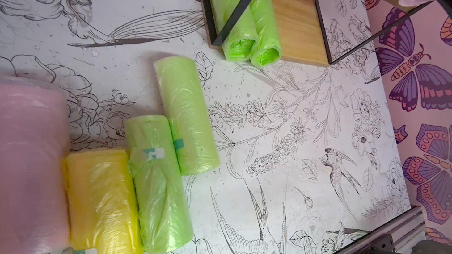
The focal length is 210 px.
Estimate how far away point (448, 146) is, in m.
0.554
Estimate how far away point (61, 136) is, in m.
0.187
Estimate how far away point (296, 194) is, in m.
0.371
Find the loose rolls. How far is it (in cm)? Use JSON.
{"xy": [159, 185], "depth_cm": 21.0}
